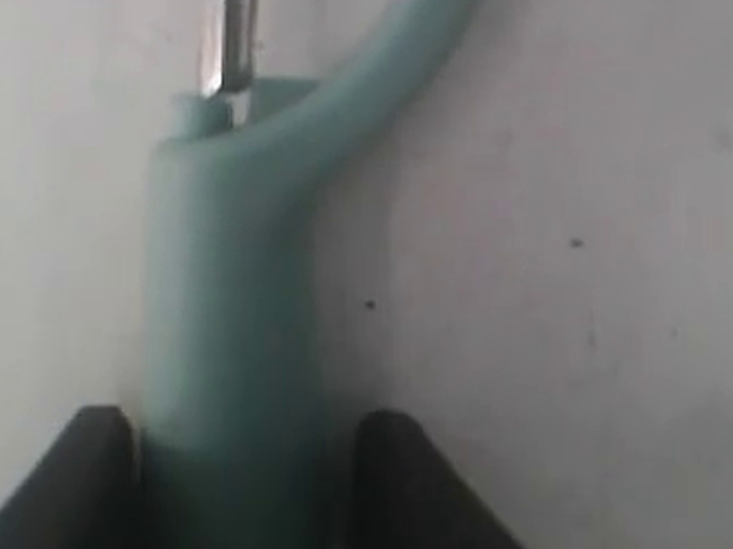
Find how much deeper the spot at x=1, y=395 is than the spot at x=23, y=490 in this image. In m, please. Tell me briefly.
I'd say 0.021 metres.
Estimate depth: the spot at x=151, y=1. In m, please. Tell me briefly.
It's roughly 0.109 metres from the lens.
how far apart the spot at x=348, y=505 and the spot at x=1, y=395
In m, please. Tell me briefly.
Somewhere around 0.040 metres.
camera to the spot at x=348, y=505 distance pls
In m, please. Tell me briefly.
I'd estimate 0.121 metres.
